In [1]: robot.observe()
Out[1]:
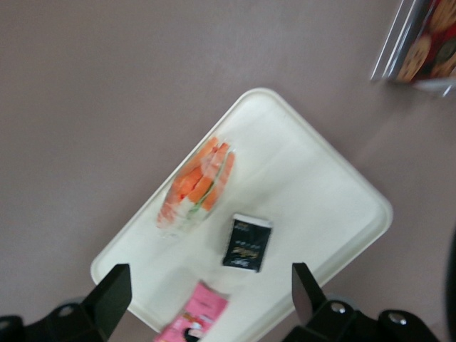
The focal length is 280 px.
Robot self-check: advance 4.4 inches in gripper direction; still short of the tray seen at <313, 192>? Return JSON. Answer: {"result": true}
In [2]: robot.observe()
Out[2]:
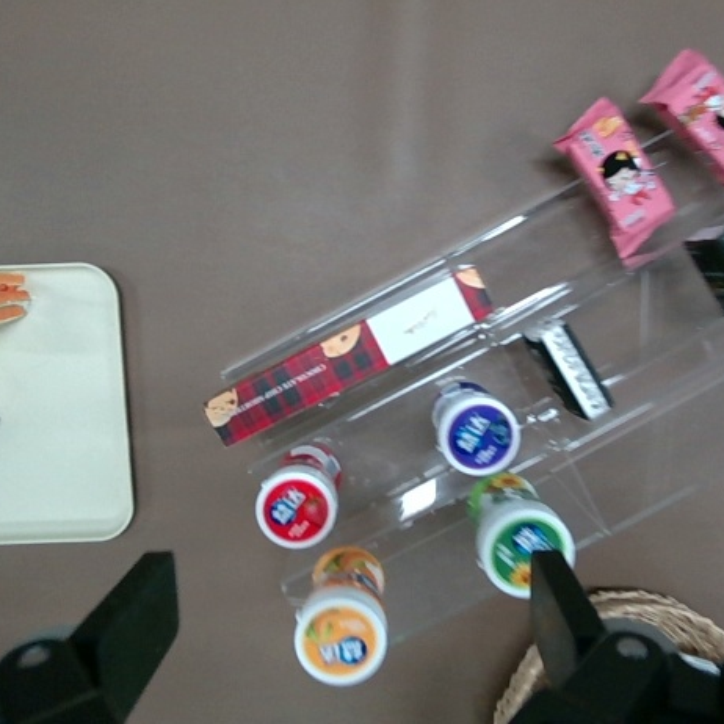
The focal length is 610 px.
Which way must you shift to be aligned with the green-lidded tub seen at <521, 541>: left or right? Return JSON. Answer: {"result": "right"}
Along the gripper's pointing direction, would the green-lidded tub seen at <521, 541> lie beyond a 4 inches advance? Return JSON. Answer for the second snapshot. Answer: {"result": true}
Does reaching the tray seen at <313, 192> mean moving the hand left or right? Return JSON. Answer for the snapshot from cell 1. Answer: {"result": "right"}
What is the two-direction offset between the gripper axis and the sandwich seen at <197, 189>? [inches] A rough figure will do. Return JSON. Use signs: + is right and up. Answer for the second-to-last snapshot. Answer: {"right_in": -1, "up_in": 1}
